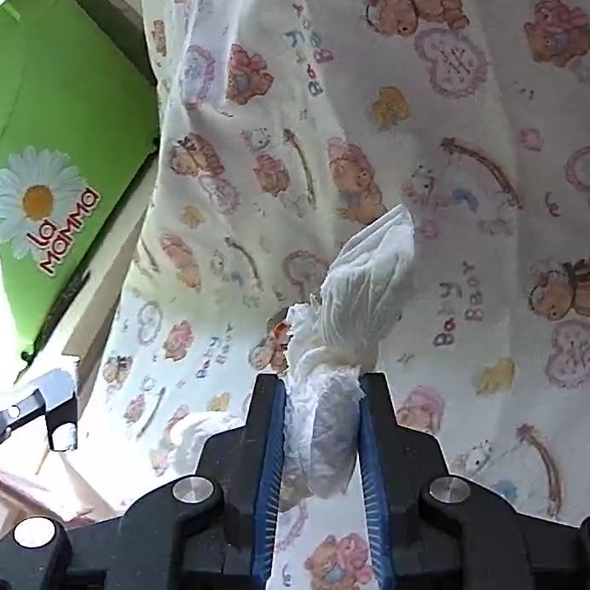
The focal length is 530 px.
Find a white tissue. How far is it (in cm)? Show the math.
Pixel: (337, 332)
Opposite edges: (290, 328), (377, 356)
Apparent span = sqrt((377 - 290)**2 + (356 - 328)**2) = 91 px
Real span ~ 2.3 cm
Distance = focal length * real span / apparent span = 530 * 2.3 / 91 = 13.4 cm
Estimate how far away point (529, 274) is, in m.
0.21
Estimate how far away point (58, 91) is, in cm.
48.3
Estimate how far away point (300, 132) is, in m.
0.24
